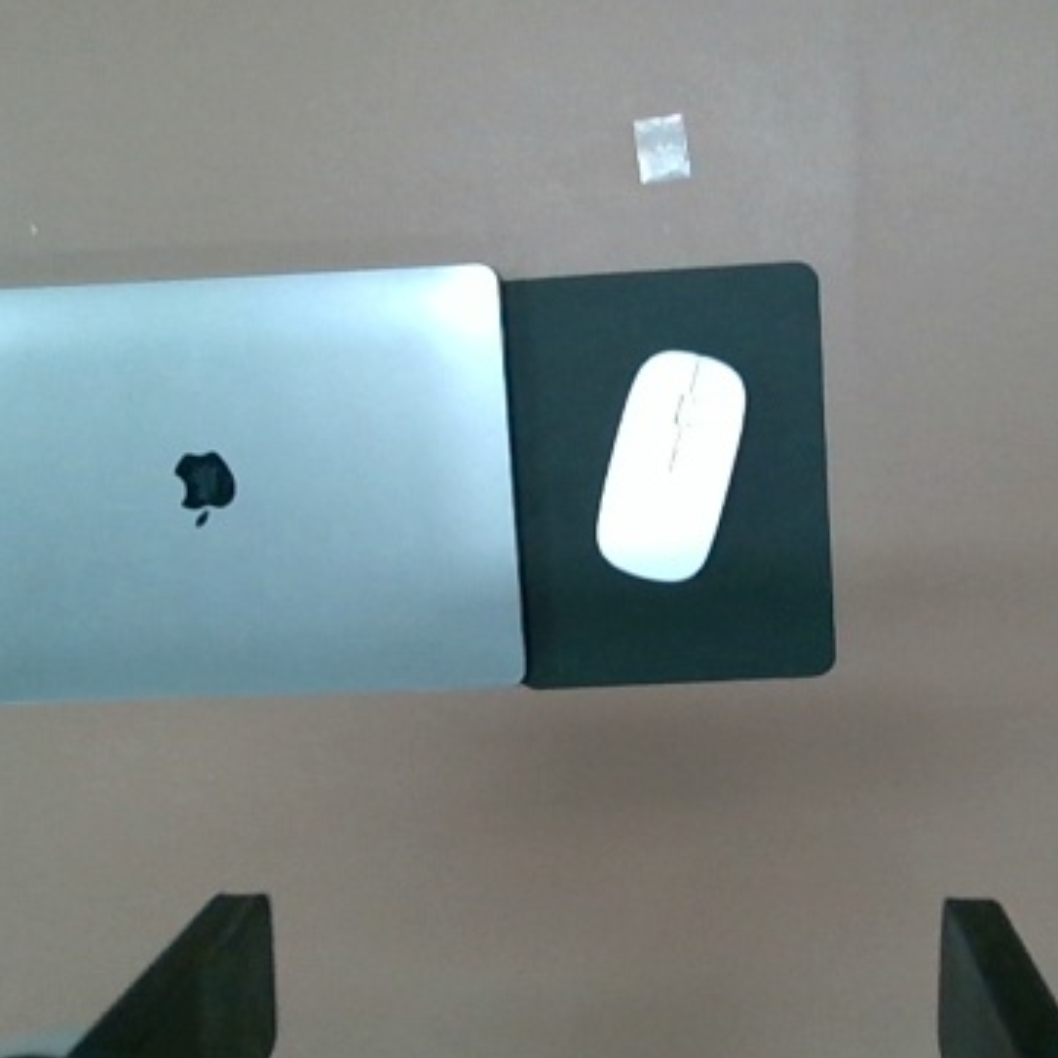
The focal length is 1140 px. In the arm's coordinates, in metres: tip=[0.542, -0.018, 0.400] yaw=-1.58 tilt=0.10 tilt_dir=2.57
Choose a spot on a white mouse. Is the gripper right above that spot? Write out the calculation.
White mouse: at (682, 419)
Where the gripper would land: (702, 485)
Gap right in the image ≈ -0.009 m
Gap up in the image ≈ 0.033 m
Image right, in the arm's axes = (cos(yaw), sin(yaw)) = (cos(-1.58), sin(-1.58)) = (-0.009, -1.000)
Image up, in the arm's axes = (-sin(yaw), cos(yaw)) = (1.000, -0.009)
Move = gap right × image right + gap up × image up = -0.009 × (-0.009, -1.000) + 0.033 × (1.000, -0.009) = (0.033, 0.009) m
Goal = tip + move = (0.542, -0.018) + (0.033, 0.009) = (0.575, -0.009) m
Distance to move = √(0.033² + 0.009²) = 0.034 m
Lined up (within 0.02 m)? 0.034 ≥ 0.02, so no
